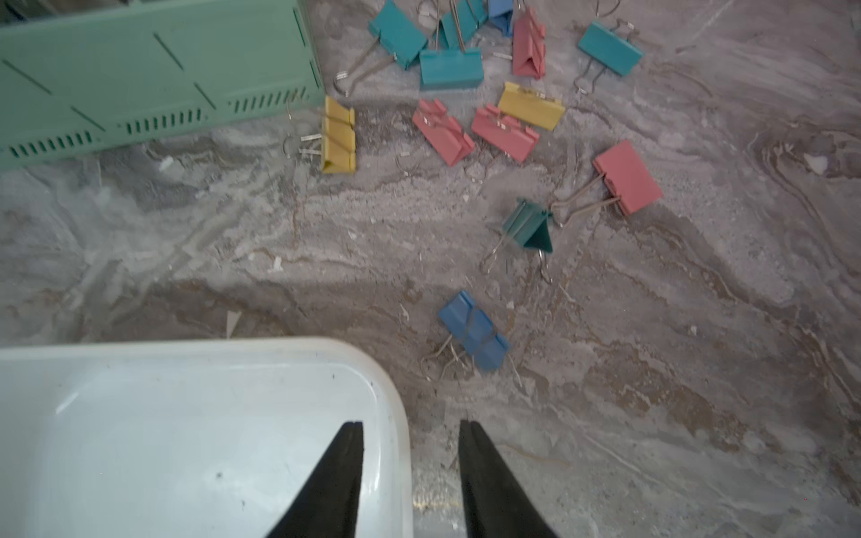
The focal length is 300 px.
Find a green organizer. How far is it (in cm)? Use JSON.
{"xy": [154, 70], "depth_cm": 19.2}
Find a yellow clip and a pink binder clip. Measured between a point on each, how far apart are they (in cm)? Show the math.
Yellow clip: at (524, 103), depth ≈ 24.7 cm
Pink binder clip: at (530, 32), depth ≈ 25.6 cm
Gap across the image ≈ 6.2 cm
Depth gap = 25.6 − 24.7 = 0.9 cm
Straight-line distance = √(gap across the image² + depth gap²) = √(6.2² + 0.9²) = 6.3 cm
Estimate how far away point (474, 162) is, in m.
0.25
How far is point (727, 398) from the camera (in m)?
0.23
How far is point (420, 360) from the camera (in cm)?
21.9
